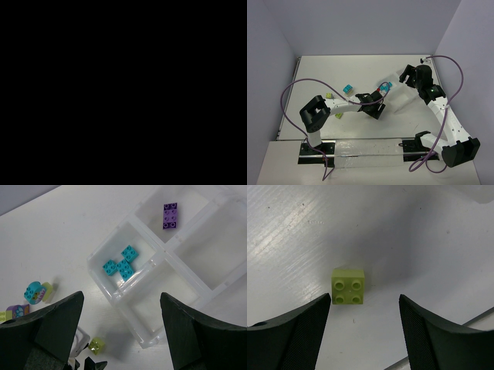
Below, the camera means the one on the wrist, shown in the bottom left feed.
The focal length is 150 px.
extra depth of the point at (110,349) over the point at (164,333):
11 centimeters.
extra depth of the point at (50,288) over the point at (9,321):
39 centimeters.
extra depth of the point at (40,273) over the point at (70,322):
41 centimeters.
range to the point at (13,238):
60 centimeters.
